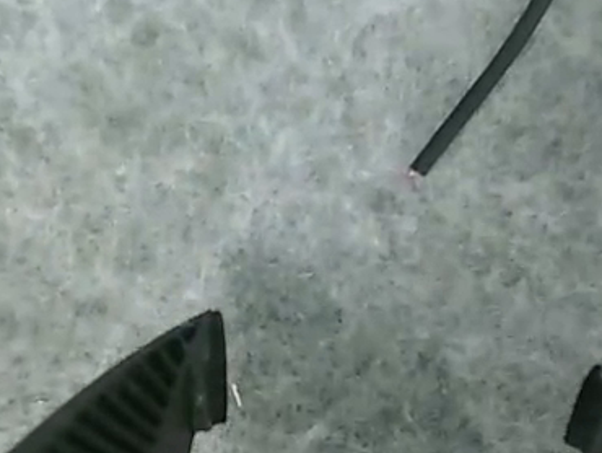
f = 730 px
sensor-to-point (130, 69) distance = 5 in
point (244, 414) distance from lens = 6 in
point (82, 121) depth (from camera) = 5 in
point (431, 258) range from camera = 6 in
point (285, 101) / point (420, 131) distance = 1 in
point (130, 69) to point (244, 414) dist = 3 in
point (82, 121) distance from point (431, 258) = 3 in
